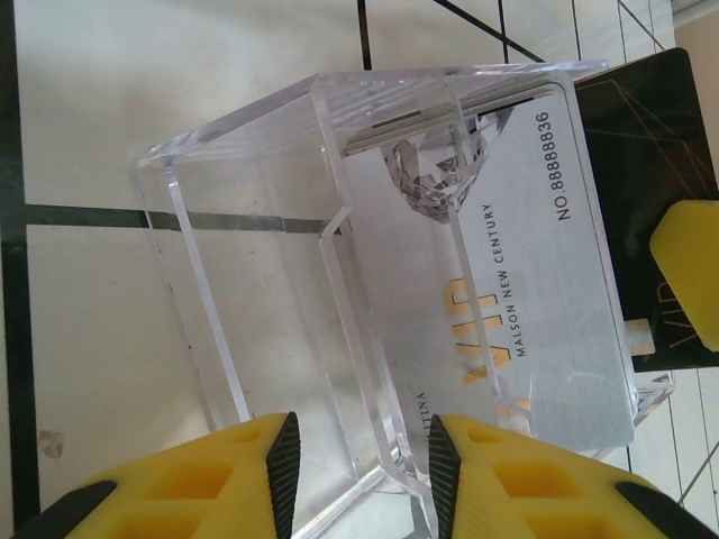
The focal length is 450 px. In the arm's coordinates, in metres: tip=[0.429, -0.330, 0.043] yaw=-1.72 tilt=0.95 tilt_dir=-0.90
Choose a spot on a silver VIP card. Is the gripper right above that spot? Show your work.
Silver VIP card: pixel (506, 280)
Spot straight below the gripper: (279, 417)
Offset right in the image ≈ 0.033 m
Offset up in the image ≈ 0.035 m
Image right, in the arm's axes = (cos(yaw), sin(yaw)) = (cos(-1.72), sin(-1.72)) = (-0.149, -0.989)
Image up, in the arm's axes = (-sin(yaw), cos(yaw)) = (0.989, -0.149)
Move = offset right × image right + offset up × image up = 0.033 × (-0.149, -0.989) + 0.035 × (0.989, -0.149) = (0.030, -0.038) m
New position = tip + move = (0.429, -0.330) + (0.030, -0.038) = (0.459, -0.368) m
Length of the move = √(0.030² + (-0.038)²) = 0.048 m
Lined up (within 0.02 m)? 0.048 ≥ 0.02, so no
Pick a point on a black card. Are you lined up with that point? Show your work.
Black card: pixel (657, 135)
Spot straight below the gripper: (279, 417)
Offset right in the image ≈ 0.064 m
Offset up in the image ≈ 0.073 m
Image right, in the arm's axes = (cos(yaw), sin(yaw)) = (cos(-1.72), sin(-1.72)) = (-0.149, -0.989)
Image up, in the arm's axes = (-sin(yaw), cos(yaw)) = (0.989, -0.149)
Move = offset right × image right + offset up × image up = 0.064 × (-0.149, -0.989) + 0.073 × (0.989, -0.149) = (0.063, -0.074) m
New position = tip + move = (0.429, -0.330) + (0.063, -0.074) = (0.492, -0.404) m
Length of the move = √(0.063² + (-0.074)²) = 0.097 m
Lined up (within 0.02 m)? 0.097 ≥ 0.02, so no
